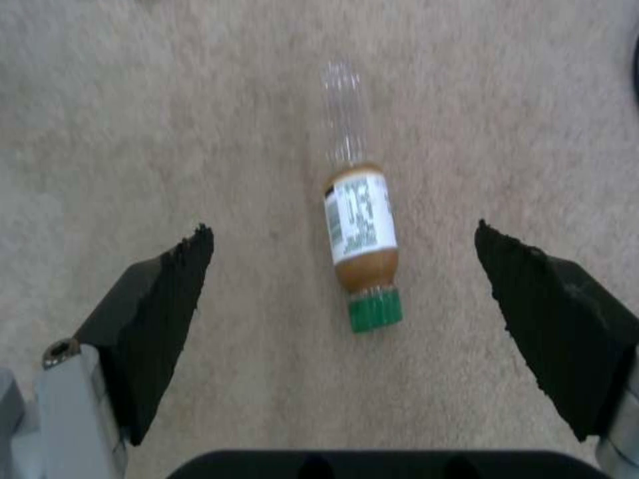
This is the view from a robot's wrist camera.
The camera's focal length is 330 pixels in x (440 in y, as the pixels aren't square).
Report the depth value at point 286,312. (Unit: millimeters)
270 millimeters
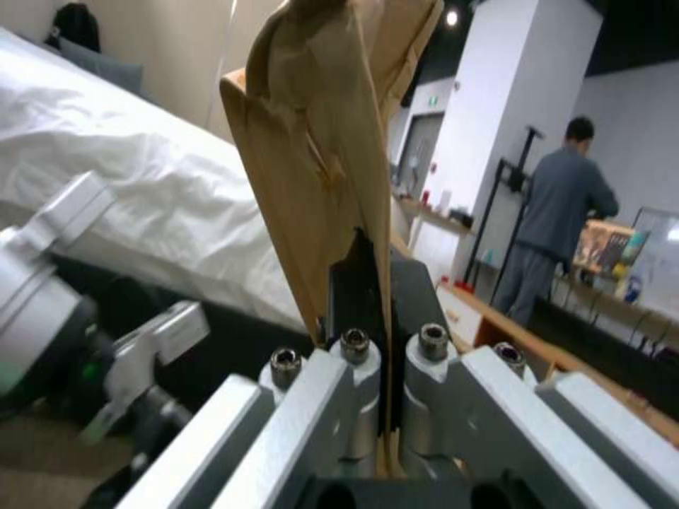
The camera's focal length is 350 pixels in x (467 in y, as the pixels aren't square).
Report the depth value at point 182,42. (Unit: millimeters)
3576 millimeters
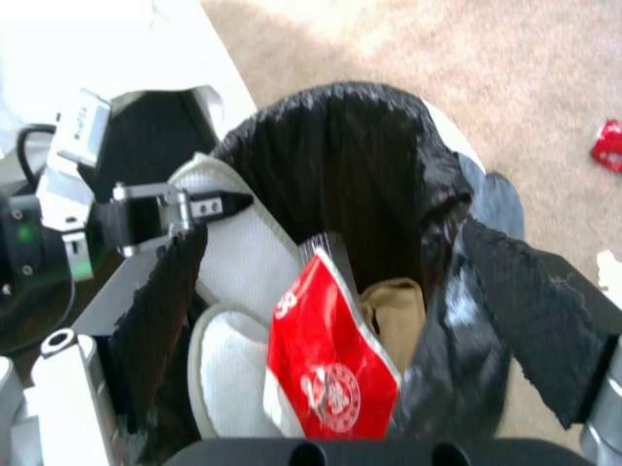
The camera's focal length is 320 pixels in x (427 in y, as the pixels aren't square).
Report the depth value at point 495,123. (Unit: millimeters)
710 millimeters
